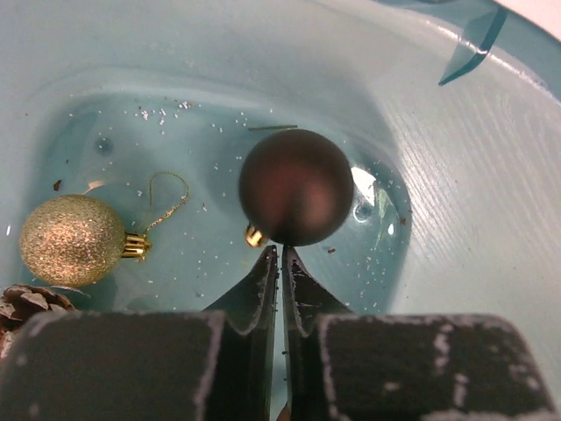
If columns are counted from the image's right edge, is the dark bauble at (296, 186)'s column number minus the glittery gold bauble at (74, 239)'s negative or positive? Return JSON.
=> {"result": "negative"}
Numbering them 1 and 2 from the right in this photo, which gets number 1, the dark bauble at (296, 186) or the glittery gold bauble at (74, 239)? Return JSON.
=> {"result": "the dark bauble"}
